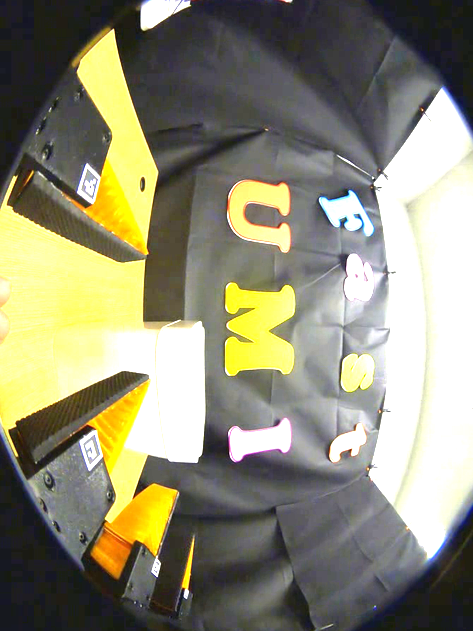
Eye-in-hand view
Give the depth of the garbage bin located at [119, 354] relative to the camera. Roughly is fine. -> 22 cm
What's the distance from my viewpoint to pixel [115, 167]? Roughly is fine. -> 36 cm
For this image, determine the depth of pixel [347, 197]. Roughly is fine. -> 85 cm
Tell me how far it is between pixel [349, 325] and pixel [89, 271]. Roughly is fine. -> 103 cm
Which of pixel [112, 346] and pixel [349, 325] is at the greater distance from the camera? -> pixel [349, 325]
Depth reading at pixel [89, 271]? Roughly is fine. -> 35 cm
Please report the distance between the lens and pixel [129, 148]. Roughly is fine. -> 39 cm
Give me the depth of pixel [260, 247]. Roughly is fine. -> 77 cm
